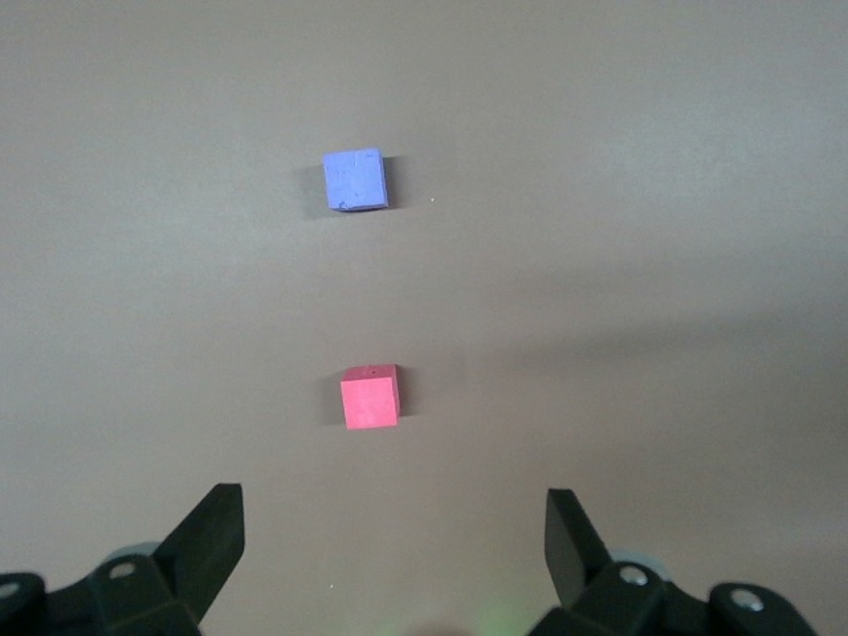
### Measure the sideways offset of the pinkish-red cube at 371,396 from the jaws.
Left 2.2 inches.

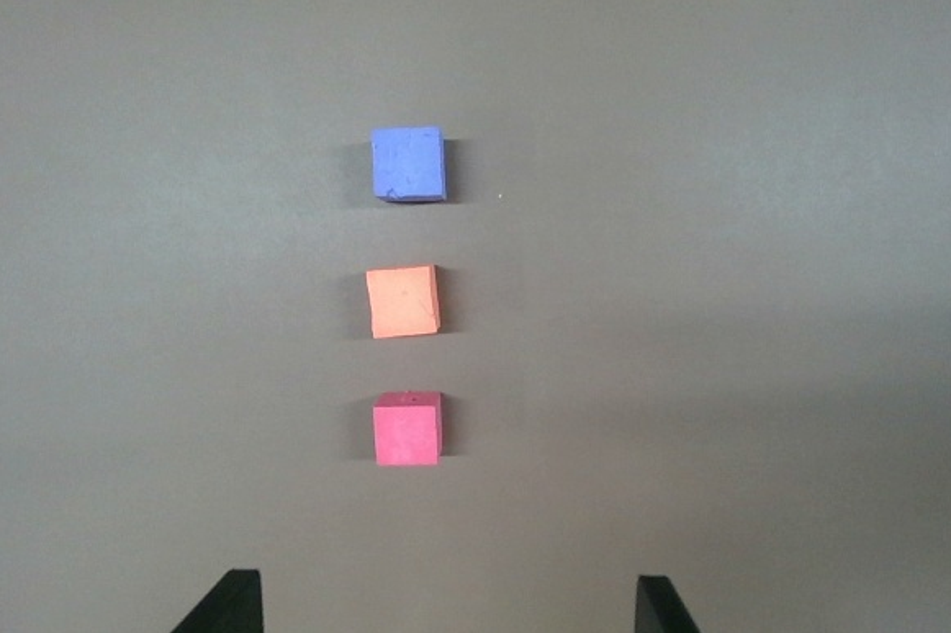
### Measure the sideways offset of the pinkish-red cube at 406,430 from the jaws.
Left 2.7 inches.

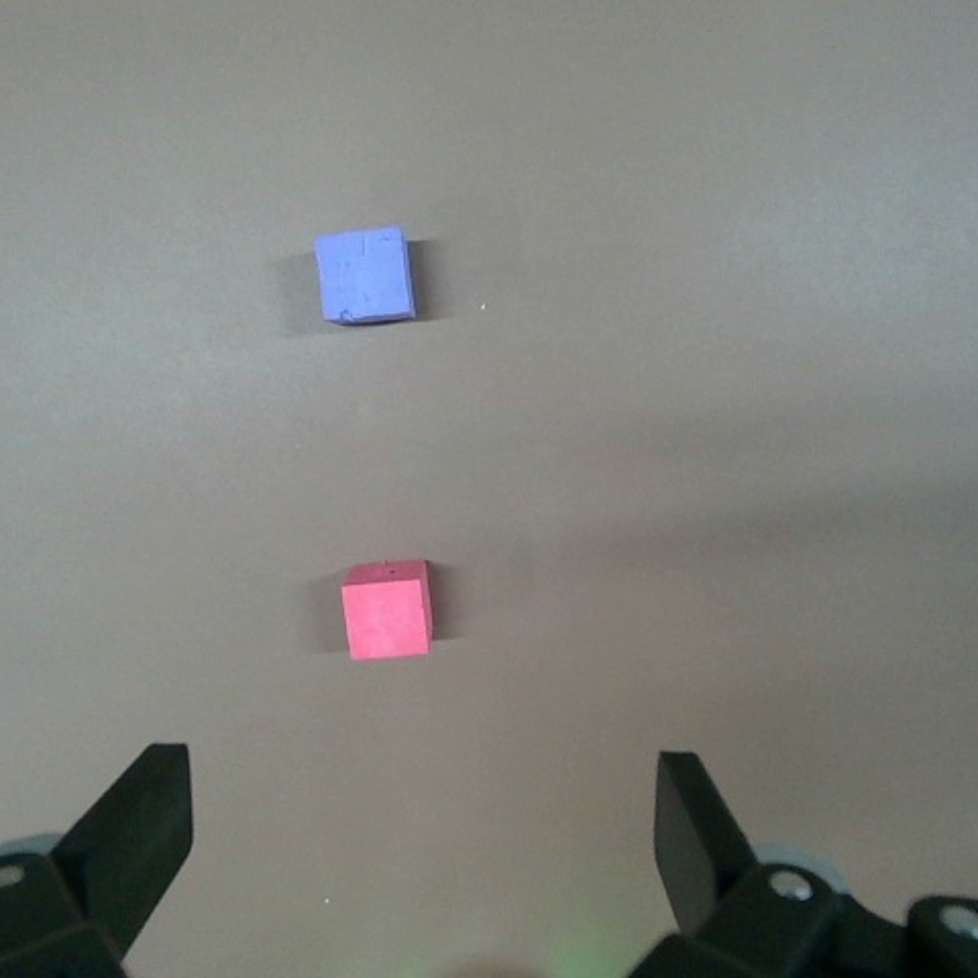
### Measure the sideways offset of the pinkish-red cube at 388,608 from the jaws.
Left 2.2 inches.

